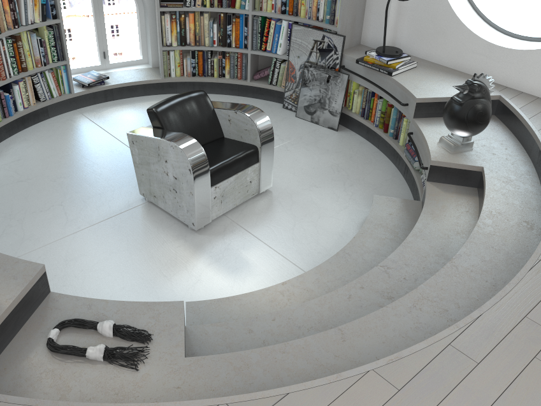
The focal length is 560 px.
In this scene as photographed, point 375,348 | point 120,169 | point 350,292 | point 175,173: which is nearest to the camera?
point 375,348

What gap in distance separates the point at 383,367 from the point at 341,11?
3625 mm

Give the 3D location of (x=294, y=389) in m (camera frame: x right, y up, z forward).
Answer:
(0.09, -0.70, 2.13)

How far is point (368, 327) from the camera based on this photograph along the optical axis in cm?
264

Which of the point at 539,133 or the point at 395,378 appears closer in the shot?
the point at 395,378

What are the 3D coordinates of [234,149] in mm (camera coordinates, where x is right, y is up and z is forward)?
(-269, 396, 4157)

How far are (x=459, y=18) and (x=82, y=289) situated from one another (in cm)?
367

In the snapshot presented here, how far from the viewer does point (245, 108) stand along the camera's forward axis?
4.21 metres

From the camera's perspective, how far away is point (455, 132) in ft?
13.1

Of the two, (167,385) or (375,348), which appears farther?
(375,348)

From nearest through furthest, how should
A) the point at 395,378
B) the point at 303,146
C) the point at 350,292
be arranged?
the point at 395,378
the point at 350,292
the point at 303,146

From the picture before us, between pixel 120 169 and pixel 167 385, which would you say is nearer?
pixel 167 385

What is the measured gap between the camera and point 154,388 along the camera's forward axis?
90.9 inches

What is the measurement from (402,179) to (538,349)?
2502 mm

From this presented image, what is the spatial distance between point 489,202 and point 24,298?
8.89ft

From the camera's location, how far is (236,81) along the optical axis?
589 centimetres

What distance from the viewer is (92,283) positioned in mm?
3532

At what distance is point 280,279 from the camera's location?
12.0 feet

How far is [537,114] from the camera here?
4.24 metres

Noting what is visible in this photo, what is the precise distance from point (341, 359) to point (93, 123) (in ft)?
12.3

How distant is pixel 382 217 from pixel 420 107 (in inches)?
41.7

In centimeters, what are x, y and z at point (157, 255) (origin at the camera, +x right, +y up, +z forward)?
(-76, -35, 379)

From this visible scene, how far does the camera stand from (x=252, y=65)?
19.1ft
